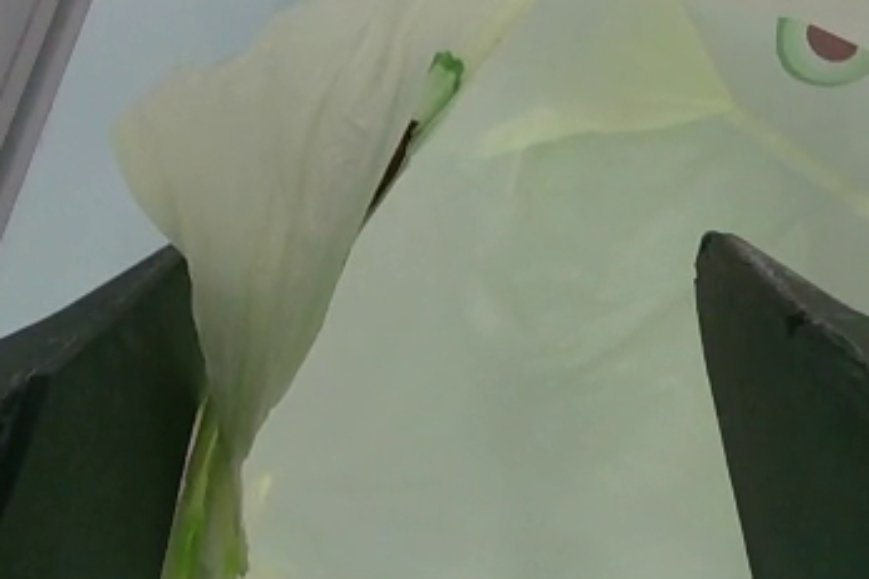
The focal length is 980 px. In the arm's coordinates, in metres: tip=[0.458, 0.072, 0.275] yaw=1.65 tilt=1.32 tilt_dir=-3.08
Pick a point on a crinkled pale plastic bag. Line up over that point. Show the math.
Crinkled pale plastic bag: at (464, 535)
Spot straight below the gripper: (426, 474)
Offset right in the image ≈ 0.014 m
Offset up in the image ≈ -0.021 m
Image right, in the arm's axes = (cos(yaw), sin(yaw)) = (cos(1.65), sin(1.65)) = (-0.079, 0.997)
Image up, in the arm's axes = (-sin(yaw), cos(yaw)) = (-0.997, -0.079)
Move = offset right × image right + offset up × image up = 0.014 × (-0.079, 0.997) + (-0.021) × (-0.997, -0.079) = (0.020, 0.016) m
New position = tip + move = (0.458, 0.072) + (0.020, 0.016) = (0.478, 0.088) m
Length of the move = √(0.020² + 0.016²) = 0.026 m
Lined up already (within 0.02 m)? 0.026 ≥ 0.02, so no
